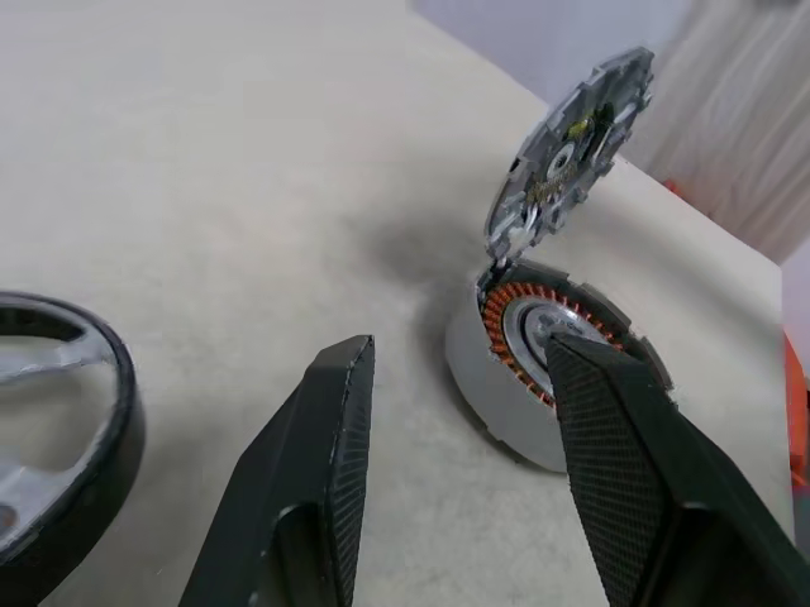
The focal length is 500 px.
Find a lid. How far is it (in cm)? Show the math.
Pixel: (570, 151)
Edge pixels: (487, 248), (652, 56)
Size in pixels = sqrt((652 - 487)**2 + (248 - 56)**2) = 253 px
Physical size ~ 8.9 cm
Distance from the camera = focal length * physical size / size in pixels = 500 * 8.9 / 253 = 17.6 cm
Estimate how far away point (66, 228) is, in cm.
16.4
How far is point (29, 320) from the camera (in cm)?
12.3
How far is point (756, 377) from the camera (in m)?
0.298
